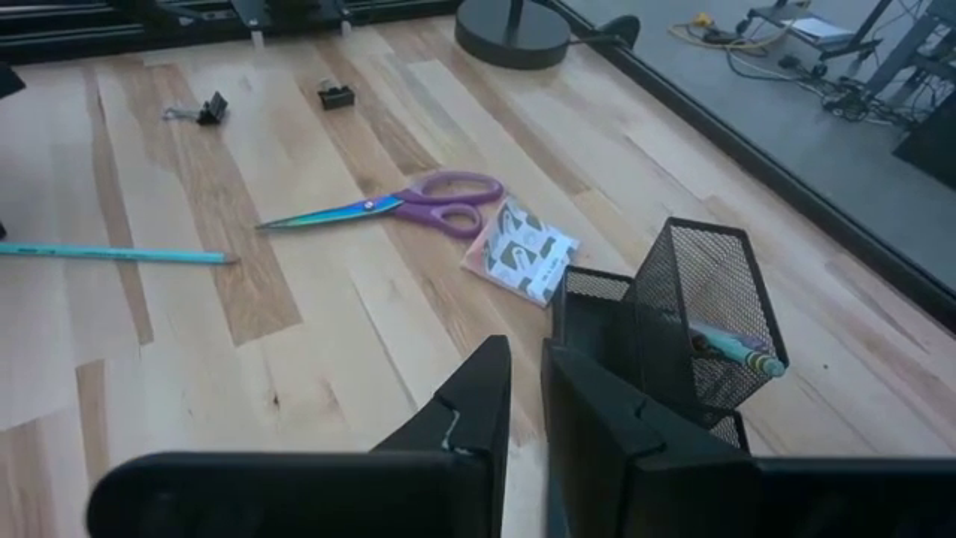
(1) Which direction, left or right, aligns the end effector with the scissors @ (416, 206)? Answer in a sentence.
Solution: To grasp the scissors @ (416, 206), the jaws have to slide left.
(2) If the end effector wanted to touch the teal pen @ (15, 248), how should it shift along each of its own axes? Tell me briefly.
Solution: It's 34.1cm to the left, 4.8cm down and 22.9cm forward.
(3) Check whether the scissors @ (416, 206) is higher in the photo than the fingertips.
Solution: Yes.
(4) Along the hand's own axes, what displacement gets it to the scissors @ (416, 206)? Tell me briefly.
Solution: Go 6.7cm to the left, 3.8cm down and 31.5cm forward.
